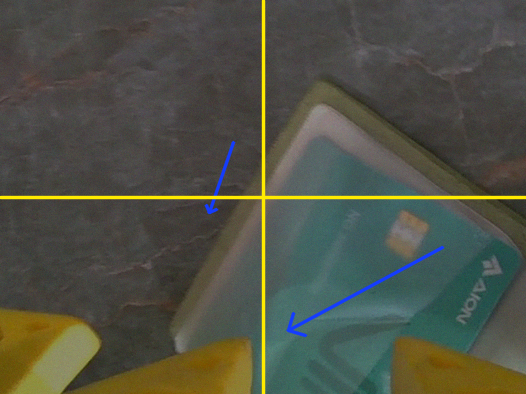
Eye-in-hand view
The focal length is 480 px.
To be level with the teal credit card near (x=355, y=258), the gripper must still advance 1.5 inches.
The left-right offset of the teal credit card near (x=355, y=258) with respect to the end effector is 0.3 inches to the right.
